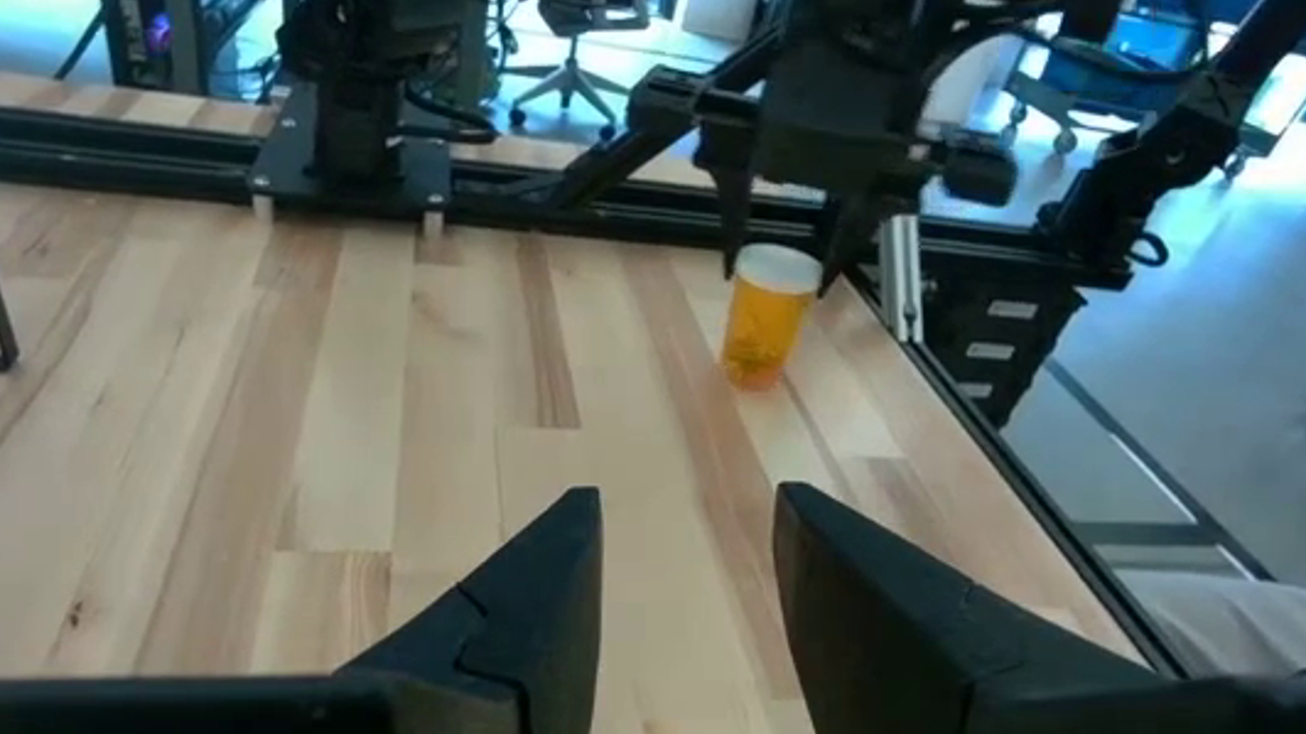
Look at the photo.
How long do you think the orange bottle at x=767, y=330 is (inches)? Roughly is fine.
3 in

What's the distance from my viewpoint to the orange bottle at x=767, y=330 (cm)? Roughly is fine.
44 cm

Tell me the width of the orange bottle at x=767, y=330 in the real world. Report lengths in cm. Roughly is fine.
4 cm

